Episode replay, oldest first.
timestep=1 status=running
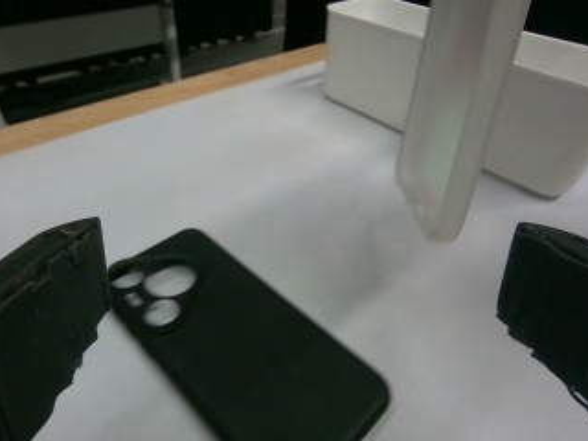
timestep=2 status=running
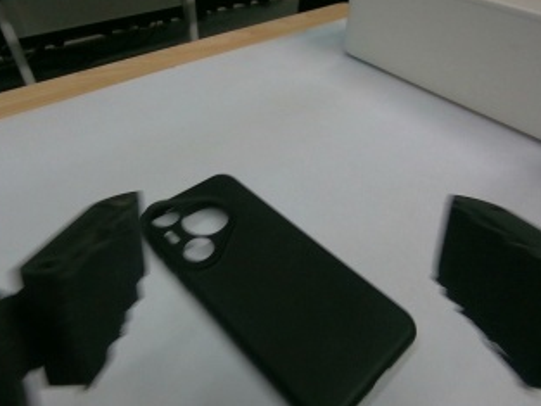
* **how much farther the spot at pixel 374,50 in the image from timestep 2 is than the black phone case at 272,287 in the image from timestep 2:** 20.7 centimeters
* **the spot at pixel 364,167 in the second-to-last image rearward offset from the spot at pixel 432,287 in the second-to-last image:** 9.9 centimeters
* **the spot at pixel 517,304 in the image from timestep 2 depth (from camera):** 7.4 centimeters
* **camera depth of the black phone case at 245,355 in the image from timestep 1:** 20.1 centimeters
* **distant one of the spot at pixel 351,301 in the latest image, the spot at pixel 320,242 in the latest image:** The spot at pixel 320,242 in the latest image
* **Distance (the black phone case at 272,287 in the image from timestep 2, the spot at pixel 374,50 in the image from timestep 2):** 31.7 centimeters
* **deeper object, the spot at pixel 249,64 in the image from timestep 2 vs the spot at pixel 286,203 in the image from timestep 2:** The spot at pixel 249,64 in the image from timestep 2
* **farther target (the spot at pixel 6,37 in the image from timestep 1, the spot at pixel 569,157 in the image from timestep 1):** The spot at pixel 6,37 in the image from timestep 1
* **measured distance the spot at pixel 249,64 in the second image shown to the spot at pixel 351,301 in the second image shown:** 31.1 centimeters
